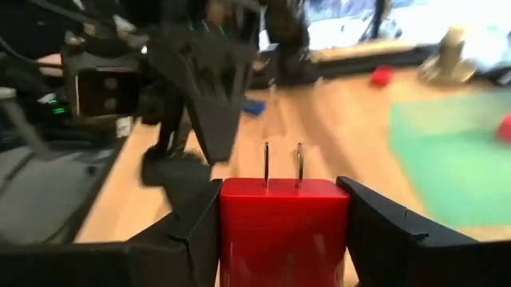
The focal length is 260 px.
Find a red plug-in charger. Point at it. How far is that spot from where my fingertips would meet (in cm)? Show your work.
Where the fingertips would meet: pixel (285, 187), depth ≈ 10.9 cm
Red plug-in charger: pixel (284, 214), depth ≈ 8.7 cm
Forward = object depth - fingertip depth = 8.7 - 10.9 = -2.2 cm
Right of the fingertips ≈ -0.2 cm
Down from the fingertips ≈ 0.5 cm
Straight-line distance = √(forward² + right² + down²) = √((-2.2)² + (-0.2)² + 0.5²) = 2.3 cm
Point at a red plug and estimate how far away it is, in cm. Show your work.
Location: (382, 74)
Edge pixels: (371, 76), (391, 76)
Size in the image = 391 - 371 = 20 px
Actual size ≈ 4.1 cm
Distance = focal length × actual size / size in the image = 260 × 4.1 / 20 = 53.3 cm
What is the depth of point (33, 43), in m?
1.067
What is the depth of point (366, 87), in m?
0.560
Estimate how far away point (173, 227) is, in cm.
6.5
